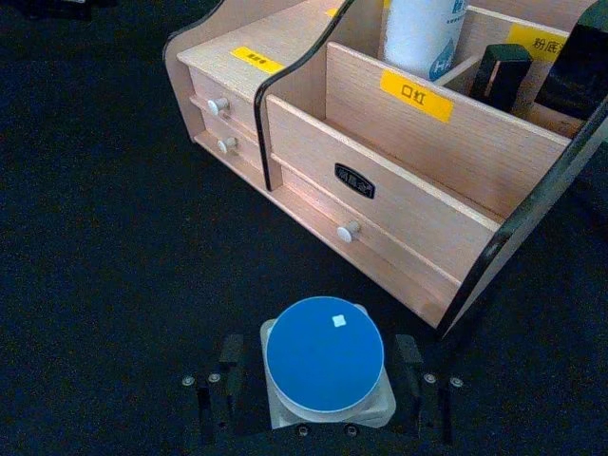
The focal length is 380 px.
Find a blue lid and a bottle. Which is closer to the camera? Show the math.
Blue lid: pixel (324, 349), depth ~ 16.5 cm
Bottle: pixel (423, 28), depth ~ 20.9 cm
Comparison: 16.5 < 20.9
Closer to the camera: blue lid
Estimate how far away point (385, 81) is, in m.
0.232
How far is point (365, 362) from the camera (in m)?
0.161
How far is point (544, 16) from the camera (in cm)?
24.6
